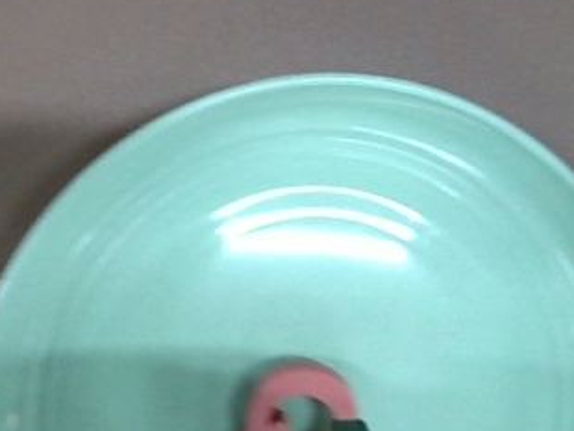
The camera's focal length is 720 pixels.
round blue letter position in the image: No round blue letter in view.
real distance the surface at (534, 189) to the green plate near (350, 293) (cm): 6.0
